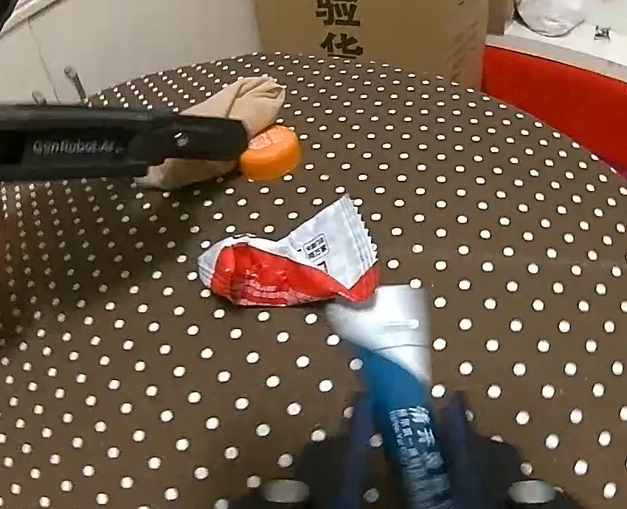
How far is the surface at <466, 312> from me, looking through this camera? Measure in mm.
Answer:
Approximately 141 millimeters.
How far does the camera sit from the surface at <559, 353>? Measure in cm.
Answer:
I'd estimate 12.5 centimeters.
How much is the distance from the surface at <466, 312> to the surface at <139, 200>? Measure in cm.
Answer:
16.2 centimeters or so.
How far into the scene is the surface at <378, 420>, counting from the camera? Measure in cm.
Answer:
11.7 centimeters.
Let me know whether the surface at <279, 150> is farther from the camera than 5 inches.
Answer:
Yep
